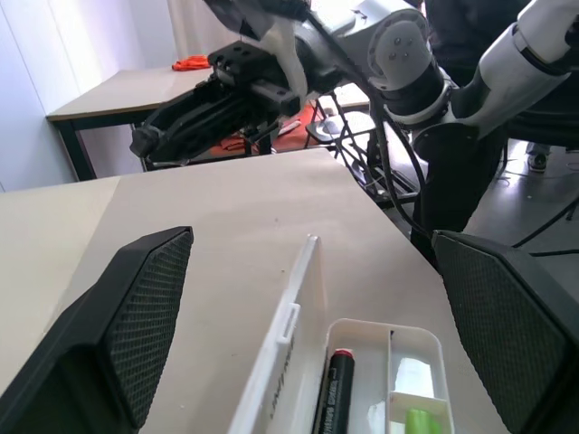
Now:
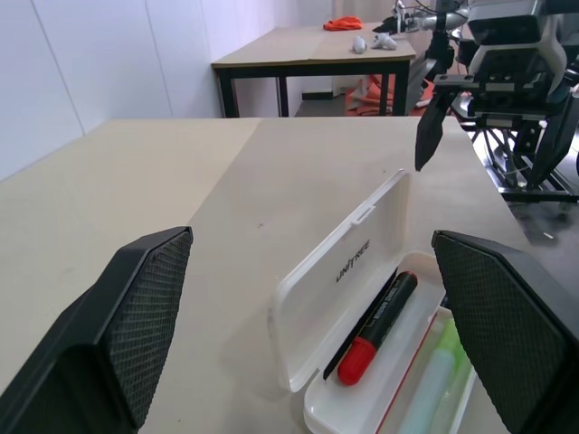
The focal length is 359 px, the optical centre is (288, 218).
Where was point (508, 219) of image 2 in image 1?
[411, 251]
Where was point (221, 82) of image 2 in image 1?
[63, 137]
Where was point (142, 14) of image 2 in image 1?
out of view
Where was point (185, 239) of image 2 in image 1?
on the gripper
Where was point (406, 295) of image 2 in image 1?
[349, 384]
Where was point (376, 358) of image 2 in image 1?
out of view
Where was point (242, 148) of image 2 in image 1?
[101, 220]
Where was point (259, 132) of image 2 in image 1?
[119, 195]
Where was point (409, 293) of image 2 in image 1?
[351, 380]
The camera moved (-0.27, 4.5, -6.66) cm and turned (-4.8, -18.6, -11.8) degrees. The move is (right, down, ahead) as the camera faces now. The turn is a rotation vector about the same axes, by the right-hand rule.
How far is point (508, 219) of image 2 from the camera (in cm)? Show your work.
Match in image 1: (411, 251)
Lens distortion: small
Without the rotation = (411, 251) rotated by (4.8, 18.6, 11.8) degrees = (552, 266)
Parallax in y = 266 - 219 = 47 px
Pixels from centre = 266 - 218 = 48 px
Depth = (focal length · move down - pixels from centre · move ahead) / parallax = (359 · 4.5 - 48 · (-6.66)) / 47 = (1615.5 - (-319.68)) / 47 = 1935.18 / 47 = 41.2 cm
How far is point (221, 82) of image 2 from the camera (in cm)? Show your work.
Match in image 1: (63, 137)
Lens distortion: small
Without the rotation = (63, 137) rotated by (4.8, 18.6, 11.8) degrees = (219, 88)
Parallax in y = 88 - 82 = 6 px, too small to triangulate
Estimated depth ≈ 148.3 cm
